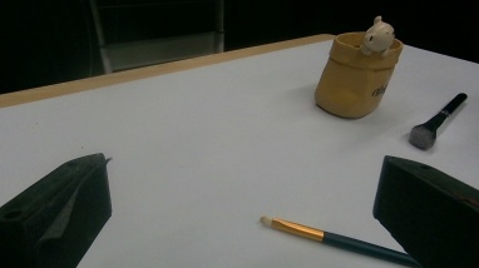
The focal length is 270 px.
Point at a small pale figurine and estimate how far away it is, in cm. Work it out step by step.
Position in the image: (379, 38)
Edge pixels: (366, 32), (391, 44)
Size in the image = sqrt((391 - 366)^2 + (44 - 32)^2) = 28 px
Real size: about 2.7 cm
Depth = focal length * real size / size in the image = 270 * 2.7 / 28 = 26.0 cm
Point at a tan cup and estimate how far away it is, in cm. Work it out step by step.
Position in the image: (356, 74)
Edge pixels: (328, 63), (387, 85)
Size in the image = sqrt((387 - 328)^2 + (85 - 63)^2) = 63 px
Real size: about 6.8 cm
Depth = focal length * real size / size in the image = 270 * 6.8 / 63 = 29.1 cm
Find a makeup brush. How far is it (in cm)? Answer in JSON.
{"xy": [423, 134], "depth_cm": 27.0}
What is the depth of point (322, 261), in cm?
17.7
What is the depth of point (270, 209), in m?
0.211
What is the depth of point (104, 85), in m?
0.424
